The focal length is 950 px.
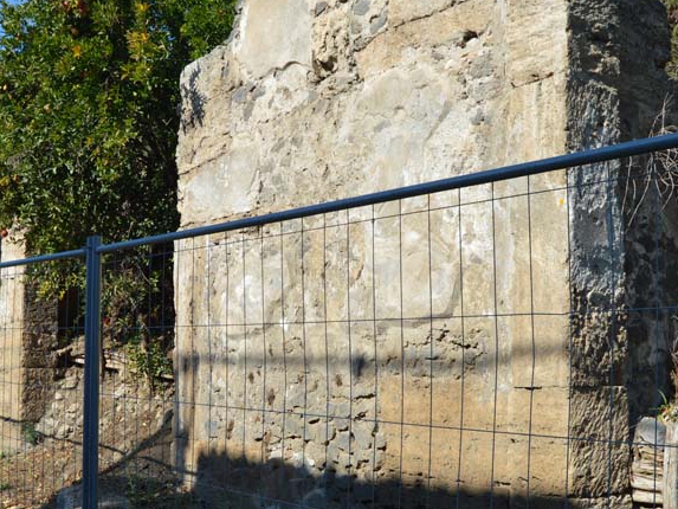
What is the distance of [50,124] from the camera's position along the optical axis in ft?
29.2

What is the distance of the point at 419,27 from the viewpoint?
5.07 m

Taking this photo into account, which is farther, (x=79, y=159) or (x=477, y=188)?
(x=79, y=159)

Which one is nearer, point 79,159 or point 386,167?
point 386,167

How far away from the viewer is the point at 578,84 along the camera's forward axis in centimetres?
427

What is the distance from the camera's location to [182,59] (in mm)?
9049

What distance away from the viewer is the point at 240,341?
19.7 feet

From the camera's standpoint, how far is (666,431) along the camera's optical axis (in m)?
3.96

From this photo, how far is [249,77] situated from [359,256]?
6.18ft

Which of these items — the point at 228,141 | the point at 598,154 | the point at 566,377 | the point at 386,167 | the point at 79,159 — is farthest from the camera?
the point at 79,159

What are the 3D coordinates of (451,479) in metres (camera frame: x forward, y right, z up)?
(4.46, 0.53, -1.07)

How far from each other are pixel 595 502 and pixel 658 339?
2.95 feet

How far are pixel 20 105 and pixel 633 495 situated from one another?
7399mm

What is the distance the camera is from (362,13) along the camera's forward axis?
5.50 metres

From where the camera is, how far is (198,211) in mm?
6902

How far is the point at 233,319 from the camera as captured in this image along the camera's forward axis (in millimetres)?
6173

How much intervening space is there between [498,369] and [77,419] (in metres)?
6.00

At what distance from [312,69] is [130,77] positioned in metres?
3.40

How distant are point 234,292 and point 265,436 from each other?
103 centimetres

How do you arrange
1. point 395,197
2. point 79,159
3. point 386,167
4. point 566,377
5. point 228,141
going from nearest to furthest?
point 395,197, point 566,377, point 386,167, point 228,141, point 79,159

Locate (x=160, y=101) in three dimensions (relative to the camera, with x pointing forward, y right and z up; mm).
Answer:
(8872, -1652, 1410)

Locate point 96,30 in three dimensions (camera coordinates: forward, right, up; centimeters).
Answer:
(932, -235, 216)
